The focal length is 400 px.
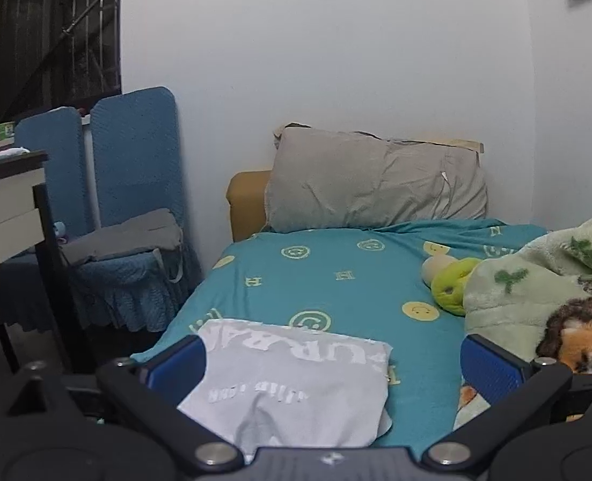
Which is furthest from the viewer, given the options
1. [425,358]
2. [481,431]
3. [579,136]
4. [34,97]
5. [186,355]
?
[34,97]

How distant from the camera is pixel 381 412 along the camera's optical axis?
42.7 cm

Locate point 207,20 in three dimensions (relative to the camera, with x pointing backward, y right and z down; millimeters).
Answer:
(-1266, -334, -793)

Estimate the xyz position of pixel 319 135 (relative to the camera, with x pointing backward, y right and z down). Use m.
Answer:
(-1.238, 0.072, -0.335)

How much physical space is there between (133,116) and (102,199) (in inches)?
13.09

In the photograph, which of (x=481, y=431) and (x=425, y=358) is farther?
(x=425, y=358)

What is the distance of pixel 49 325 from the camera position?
3.784 feet

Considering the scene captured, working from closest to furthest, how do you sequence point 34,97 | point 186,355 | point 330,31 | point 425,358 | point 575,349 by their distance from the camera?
point 186,355 → point 575,349 → point 425,358 → point 330,31 → point 34,97

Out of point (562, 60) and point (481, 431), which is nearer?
point (481, 431)

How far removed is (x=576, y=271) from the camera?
0.428 meters

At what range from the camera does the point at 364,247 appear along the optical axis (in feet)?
3.448

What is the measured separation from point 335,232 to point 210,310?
50.5 centimetres

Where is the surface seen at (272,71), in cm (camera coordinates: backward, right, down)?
(-129.6, -8.8, -58.3)

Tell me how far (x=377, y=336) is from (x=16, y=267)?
114.9cm

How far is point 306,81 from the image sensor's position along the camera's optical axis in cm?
129.4

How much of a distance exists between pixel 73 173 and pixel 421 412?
4.867ft

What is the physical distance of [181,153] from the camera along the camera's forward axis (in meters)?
1.412

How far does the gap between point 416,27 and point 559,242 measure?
105.9cm

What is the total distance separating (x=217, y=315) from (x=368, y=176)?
2.103 ft

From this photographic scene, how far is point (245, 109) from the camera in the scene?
52.81 inches

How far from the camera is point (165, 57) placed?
1319 millimetres

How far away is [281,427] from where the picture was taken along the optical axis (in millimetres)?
389

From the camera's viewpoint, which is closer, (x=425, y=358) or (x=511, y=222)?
(x=425, y=358)
